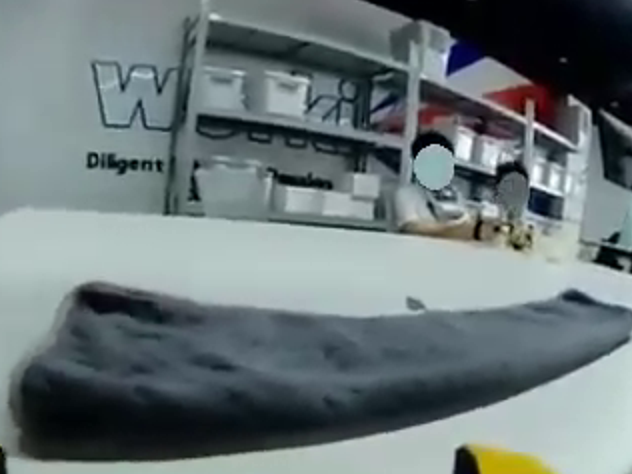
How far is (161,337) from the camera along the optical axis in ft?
0.81

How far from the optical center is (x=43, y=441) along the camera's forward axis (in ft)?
0.48

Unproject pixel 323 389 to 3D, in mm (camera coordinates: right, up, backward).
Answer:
(5, -81, -214)

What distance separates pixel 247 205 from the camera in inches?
73.77

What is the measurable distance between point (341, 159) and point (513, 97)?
2648 mm

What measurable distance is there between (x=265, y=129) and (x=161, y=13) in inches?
45.03

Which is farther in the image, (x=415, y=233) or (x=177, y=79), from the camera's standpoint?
(x=177, y=79)

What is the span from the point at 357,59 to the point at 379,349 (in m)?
2.77

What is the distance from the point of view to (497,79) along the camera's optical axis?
4241mm

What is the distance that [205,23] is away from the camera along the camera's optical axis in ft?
6.74

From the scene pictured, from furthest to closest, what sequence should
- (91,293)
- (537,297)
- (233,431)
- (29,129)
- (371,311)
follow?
(29,129), (537,297), (371,311), (91,293), (233,431)

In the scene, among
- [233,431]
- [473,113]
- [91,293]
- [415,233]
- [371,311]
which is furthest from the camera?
[473,113]

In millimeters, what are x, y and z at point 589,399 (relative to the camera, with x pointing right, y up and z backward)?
(236, -128, -279)

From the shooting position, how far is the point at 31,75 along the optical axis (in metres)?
2.10

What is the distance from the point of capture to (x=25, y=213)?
2.998 feet

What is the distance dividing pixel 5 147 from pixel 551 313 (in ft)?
9.35

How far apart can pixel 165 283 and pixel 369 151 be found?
307.3 cm

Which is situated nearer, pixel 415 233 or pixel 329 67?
pixel 415 233

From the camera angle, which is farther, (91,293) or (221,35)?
(221,35)

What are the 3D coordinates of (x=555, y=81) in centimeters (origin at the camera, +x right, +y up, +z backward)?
(310.9, 197.3, -446.0)

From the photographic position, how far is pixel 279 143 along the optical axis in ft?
10.00

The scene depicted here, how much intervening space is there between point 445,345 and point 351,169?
3.13m

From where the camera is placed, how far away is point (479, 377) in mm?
262
